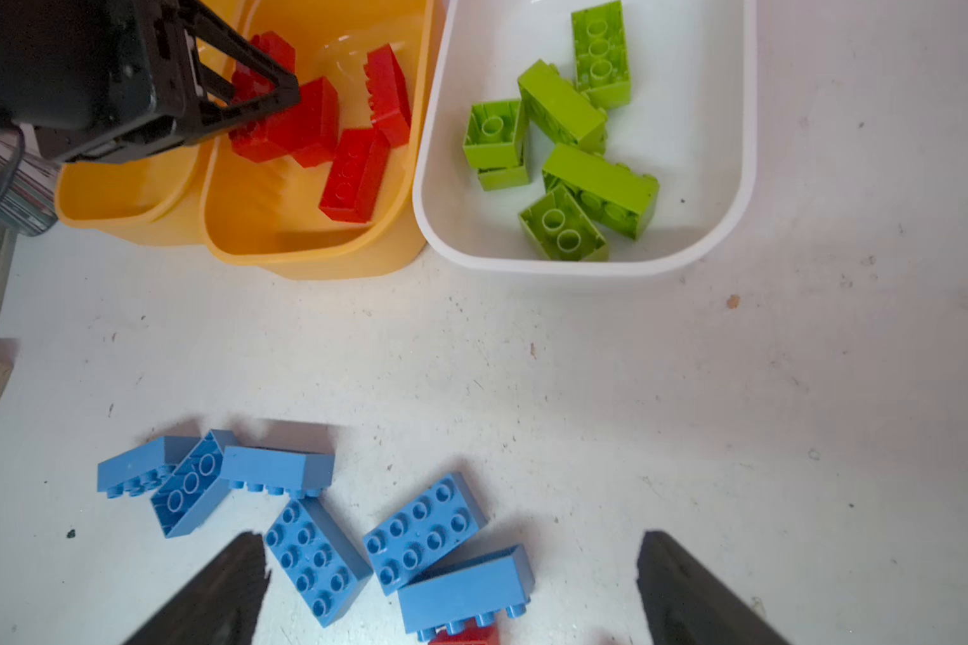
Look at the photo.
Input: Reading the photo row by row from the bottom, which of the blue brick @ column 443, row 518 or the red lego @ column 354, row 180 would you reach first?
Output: the blue brick
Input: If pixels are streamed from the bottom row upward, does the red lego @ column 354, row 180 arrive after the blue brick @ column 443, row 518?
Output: yes
